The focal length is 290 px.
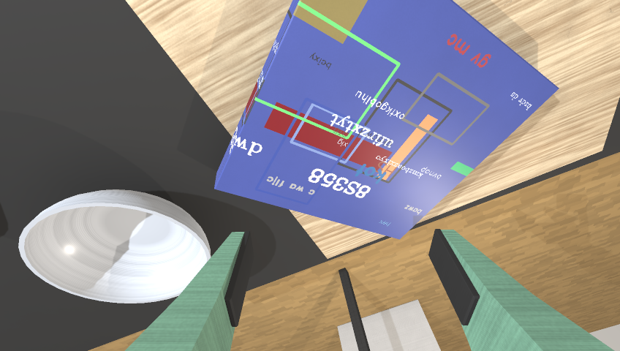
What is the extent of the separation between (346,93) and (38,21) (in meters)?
0.171

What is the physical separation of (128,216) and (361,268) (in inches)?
64.07

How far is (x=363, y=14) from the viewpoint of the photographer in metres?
0.152

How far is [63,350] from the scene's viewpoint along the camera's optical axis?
37.2 cm

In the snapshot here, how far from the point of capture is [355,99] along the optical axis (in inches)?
7.18

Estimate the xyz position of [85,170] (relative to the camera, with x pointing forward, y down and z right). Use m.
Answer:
(0.210, -0.003, -0.165)

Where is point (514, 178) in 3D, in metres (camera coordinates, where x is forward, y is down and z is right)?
(0.286, 0.003, 0.204)

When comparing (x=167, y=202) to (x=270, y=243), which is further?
(x=270, y=243)

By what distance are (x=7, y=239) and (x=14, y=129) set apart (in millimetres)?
120

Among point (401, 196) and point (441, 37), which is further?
point (401, 196)

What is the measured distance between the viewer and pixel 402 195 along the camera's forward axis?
24.7cm

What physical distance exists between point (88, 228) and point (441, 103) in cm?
29.2

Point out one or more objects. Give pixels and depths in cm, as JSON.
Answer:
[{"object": "box", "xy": [376, 110], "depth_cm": 19.0}, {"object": "bowl", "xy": [115, 246], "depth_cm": 25.8}]

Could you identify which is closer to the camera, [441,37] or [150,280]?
[441,37]

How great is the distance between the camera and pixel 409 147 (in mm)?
214

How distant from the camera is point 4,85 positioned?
0.167 m

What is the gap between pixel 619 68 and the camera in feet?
0.729

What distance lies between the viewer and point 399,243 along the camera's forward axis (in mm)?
1598
